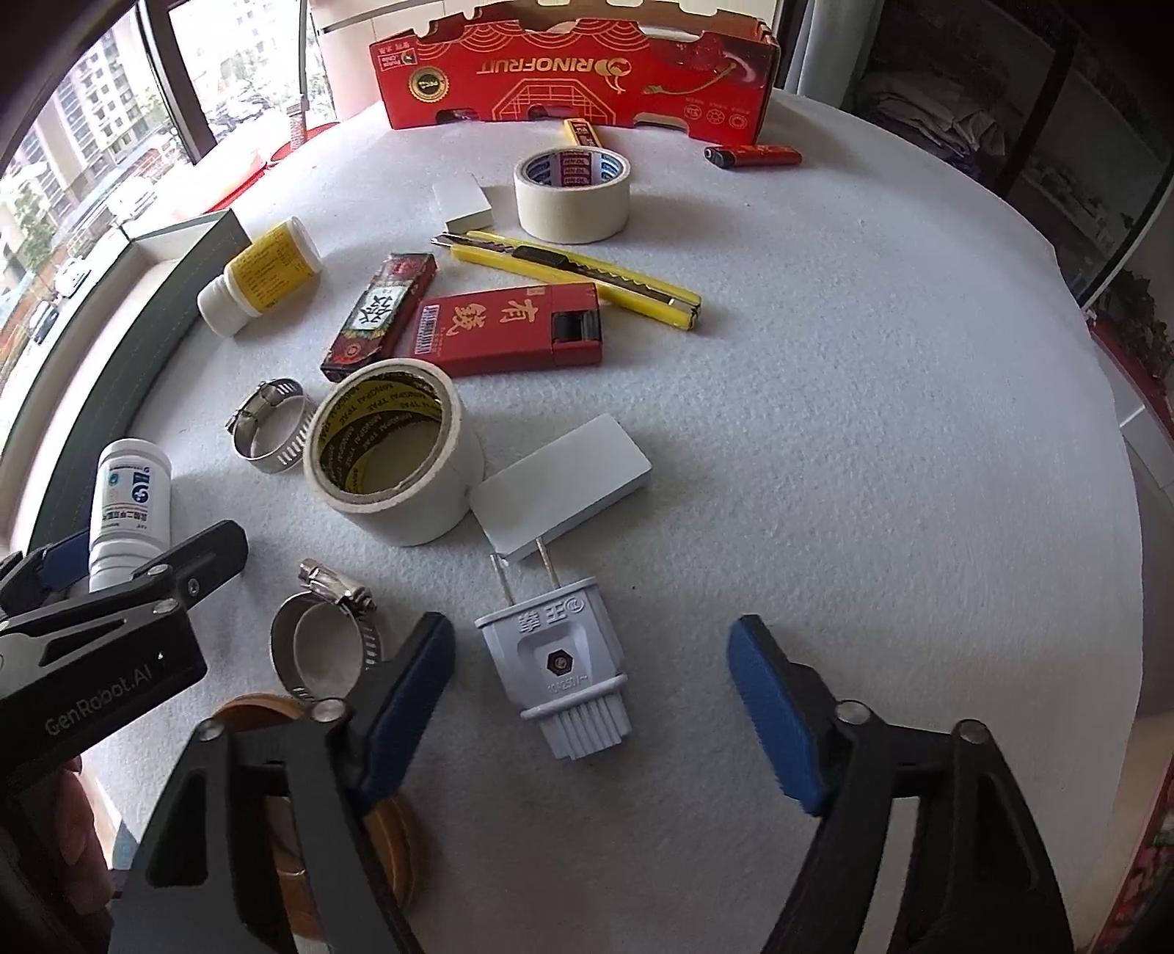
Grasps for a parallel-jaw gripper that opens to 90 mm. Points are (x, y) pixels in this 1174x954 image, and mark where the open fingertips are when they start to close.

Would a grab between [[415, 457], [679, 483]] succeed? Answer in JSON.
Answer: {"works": true}

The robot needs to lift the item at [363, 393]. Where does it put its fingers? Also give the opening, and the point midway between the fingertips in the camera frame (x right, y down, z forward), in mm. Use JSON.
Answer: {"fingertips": [[453, 582], [475, 370]], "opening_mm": 70, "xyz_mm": [-38, -11, 129]}

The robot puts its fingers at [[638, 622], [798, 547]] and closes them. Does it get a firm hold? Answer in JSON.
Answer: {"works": false, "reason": "misses"}

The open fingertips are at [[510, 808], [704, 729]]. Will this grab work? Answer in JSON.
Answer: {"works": false, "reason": "slips"}

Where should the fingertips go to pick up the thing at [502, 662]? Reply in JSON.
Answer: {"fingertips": [[474, 708], [661, 639]]}

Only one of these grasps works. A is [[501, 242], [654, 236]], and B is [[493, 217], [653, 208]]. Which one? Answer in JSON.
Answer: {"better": "B", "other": "slips"}

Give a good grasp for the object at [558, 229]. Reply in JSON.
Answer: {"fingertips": [[497, 208], [649, 204]]}

